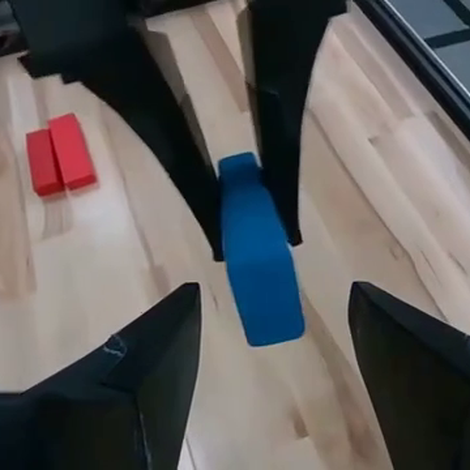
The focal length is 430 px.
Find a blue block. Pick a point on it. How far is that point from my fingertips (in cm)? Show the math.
Where the fingertips would meet: pixel (287, 304), depth ≈ 10.9 cm
Blue block: pixel (256, 250), depth ≈ 9.9 cm
Ahead = object depth - fingertip depth = 9.9 - 10.9 = -1.0 cm
Right of the fingertips ≈ -0.8 cm
Down from the fingertips ≈ -1.4 cm
Distance = √(ahead² + right² + down²) = √((-1.0)² + (-0.8)² + (-1.4)²) = 1.9 cm
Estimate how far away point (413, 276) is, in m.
0.372
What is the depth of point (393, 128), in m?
0.451
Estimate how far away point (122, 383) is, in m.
0.059
